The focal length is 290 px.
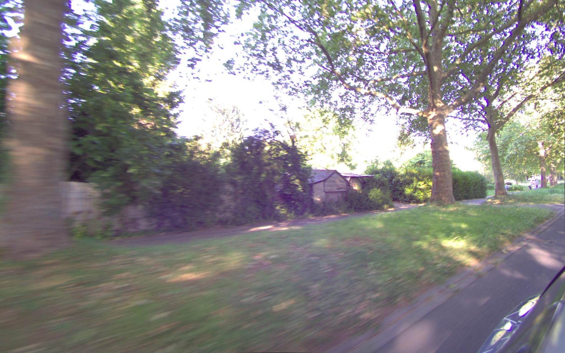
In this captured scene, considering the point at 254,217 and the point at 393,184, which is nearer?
the point at 254,217

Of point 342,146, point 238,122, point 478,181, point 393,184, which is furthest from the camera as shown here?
point 238,122

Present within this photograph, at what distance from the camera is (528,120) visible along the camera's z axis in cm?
4447

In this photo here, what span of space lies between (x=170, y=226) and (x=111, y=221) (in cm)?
184

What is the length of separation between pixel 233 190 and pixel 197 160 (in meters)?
2.14

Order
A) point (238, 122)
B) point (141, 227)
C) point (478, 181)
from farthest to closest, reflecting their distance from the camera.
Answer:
point (238, 122) → point (478, 181) → point (141, 227)

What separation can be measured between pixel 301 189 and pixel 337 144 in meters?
45.0

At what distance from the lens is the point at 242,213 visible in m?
12.7

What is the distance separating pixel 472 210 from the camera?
11045 millimetres

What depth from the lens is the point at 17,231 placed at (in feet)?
12.4

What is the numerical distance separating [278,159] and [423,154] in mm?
38760

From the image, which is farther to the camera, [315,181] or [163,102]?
[315,181]

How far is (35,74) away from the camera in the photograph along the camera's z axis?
3875mm

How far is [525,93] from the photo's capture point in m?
23.7

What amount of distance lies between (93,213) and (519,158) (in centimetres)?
5046

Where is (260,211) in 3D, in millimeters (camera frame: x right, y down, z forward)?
(-810, 1675, 13265)

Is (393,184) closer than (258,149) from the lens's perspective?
No

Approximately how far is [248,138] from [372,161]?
21238mm

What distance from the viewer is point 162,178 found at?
9.00m

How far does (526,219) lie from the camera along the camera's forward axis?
9066 millimetres

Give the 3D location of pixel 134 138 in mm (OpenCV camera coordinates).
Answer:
(-4470, -1041, 9029)

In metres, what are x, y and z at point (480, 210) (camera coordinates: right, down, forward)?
(7.50, 1.34, 10.85)

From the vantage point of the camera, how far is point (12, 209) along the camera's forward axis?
12.4ft
